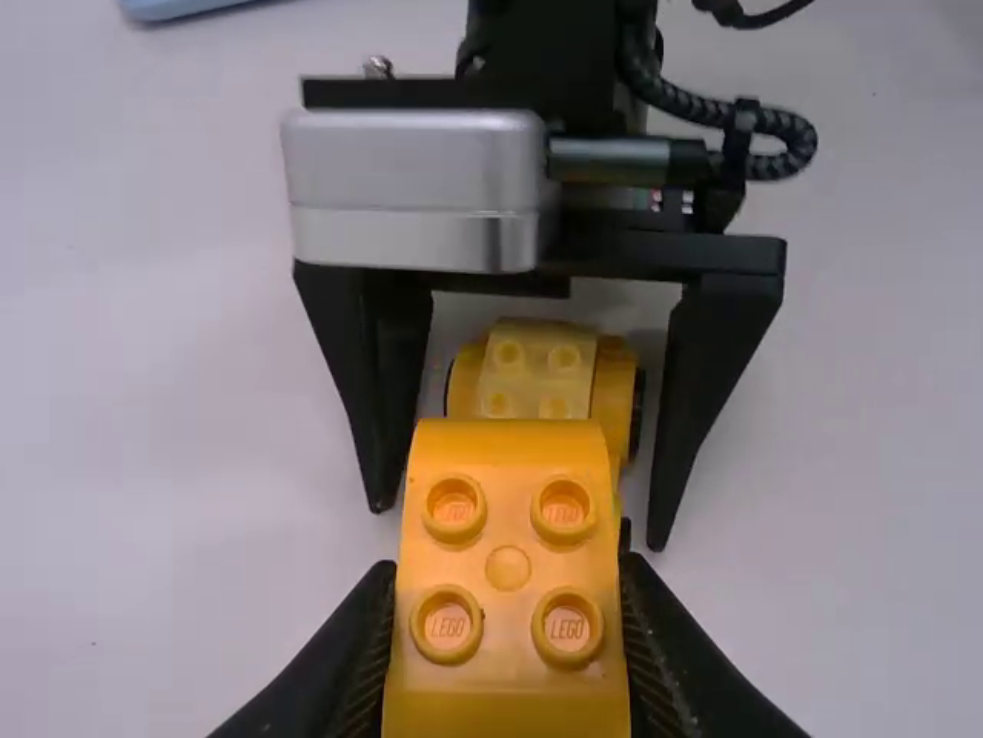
<question>How far would the fingers have to move in a straight line to touch the yellow block seen at <507, 631>?</question>
<answer>0.013 m</answer>
